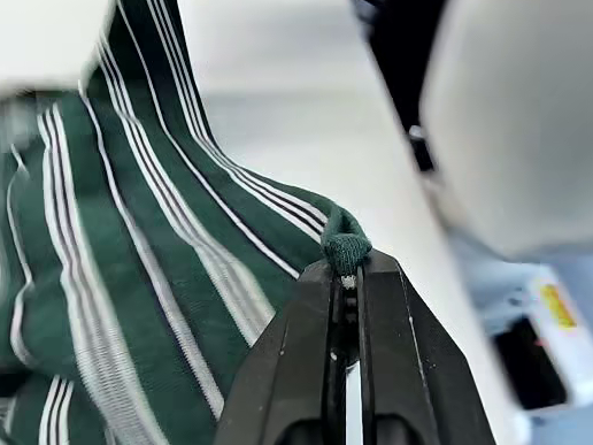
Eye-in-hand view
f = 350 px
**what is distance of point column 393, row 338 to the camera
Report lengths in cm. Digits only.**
6.0

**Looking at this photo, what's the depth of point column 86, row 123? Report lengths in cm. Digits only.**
22.7

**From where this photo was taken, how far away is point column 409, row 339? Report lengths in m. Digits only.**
0.059

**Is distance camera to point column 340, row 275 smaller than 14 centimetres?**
yes

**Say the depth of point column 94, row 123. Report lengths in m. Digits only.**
0.228

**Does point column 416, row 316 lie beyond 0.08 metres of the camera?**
no

